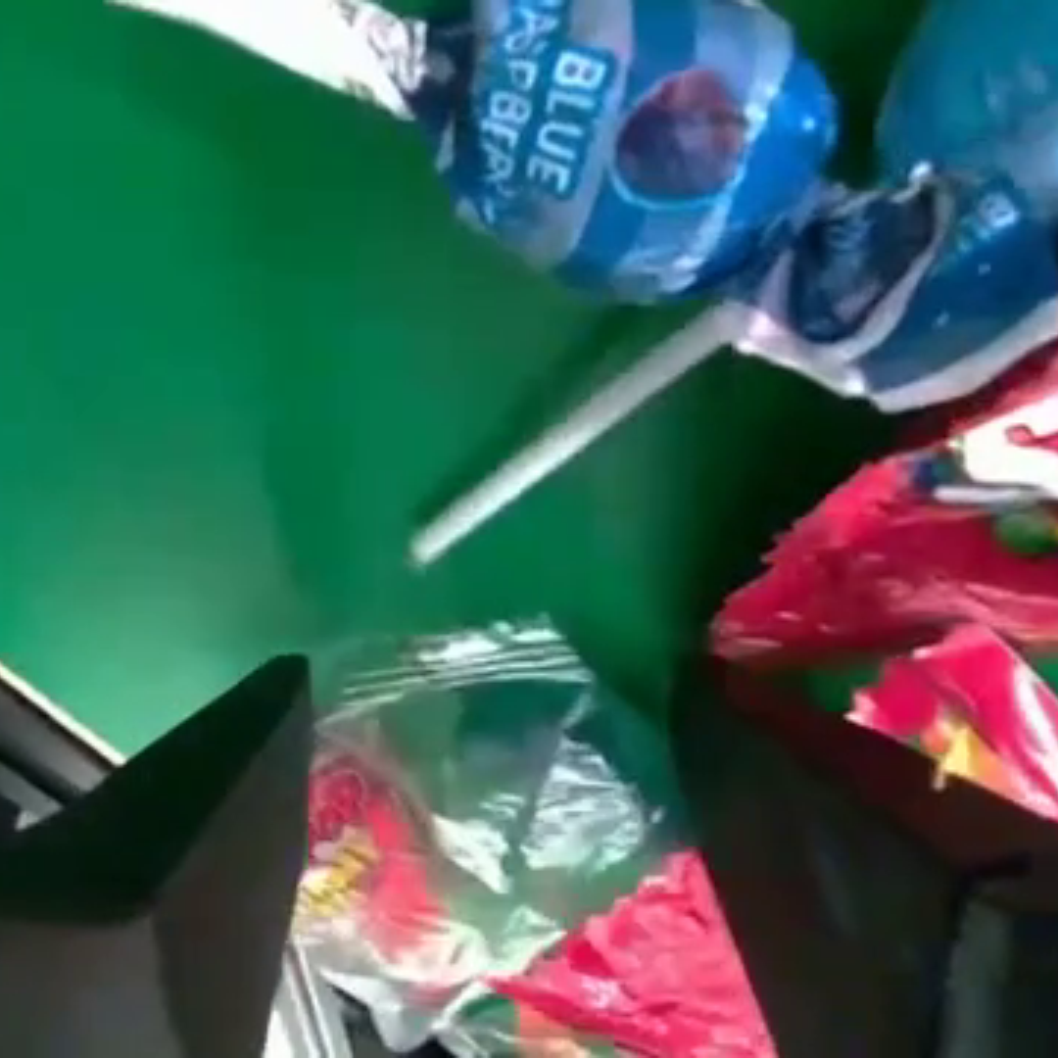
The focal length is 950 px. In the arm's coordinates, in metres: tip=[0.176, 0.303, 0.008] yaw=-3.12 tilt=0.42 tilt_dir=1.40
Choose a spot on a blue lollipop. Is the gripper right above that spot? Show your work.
Blue lollipop: at (642, 133)
Spot straight below the gripper: (511, 676)
Offset right in the image ≈ 0.003 m
Offset up in the image ≈ 0.065 m
Image right, in the arm's axes = (cos(yaw), sin(yaw)) = (cos(-3.12), sin(-3.12)) = (-1.000, -0.022)
Image up, in the arm's axes = (-sin(yaw), cos(yaw)) = (0.022, -1.000)
Move = offset right × image right + offset up × image up = 0.003 × (-1.000, -0.022) + 0.065 × (0.022, -1.000) = (-0.002, -0.065) m
Target = tip + move = (0.176, 0.303) + (-0.002, -0.065) = (0.174, 0.238) m
Distance to move = √((-0.002)² + (-0.065)²) = 0.065 m
Lined up (within 0.02 m)? 0.065 ≥ 0.02, so no
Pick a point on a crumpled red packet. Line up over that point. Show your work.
Crumpled red packet: at (474, 809)
Spot straight below the gripper: (511, 676)
Offset right in the image ≈ -0.003 m
Offset up in the image ≈ -0.012 m
Image right, in the arm's axes = (cos(yaw), sin(yaw)) = (cos(-3.12), sin(-3.12)) = (-1.000, -0.022)
Image up, in the arm's axes = (-sin(yaw), cos(yaw)) = (0.022, -1.000)
Move = offset right × image right + offset up × image up = -0.003 × (-1.000, -0.022) + (-0.012) × (0.022, -1.000) = (0.003, 0.012) m
Target = tip + move = (0.176, 0.303) + (0.003, 0.012) = (0.179, 0.315) m
Distance to move = √(0.003² + 0.012²) = 0.012 m
Already lined up (within 0.02 m)? 0.012 < 0.02, so yes
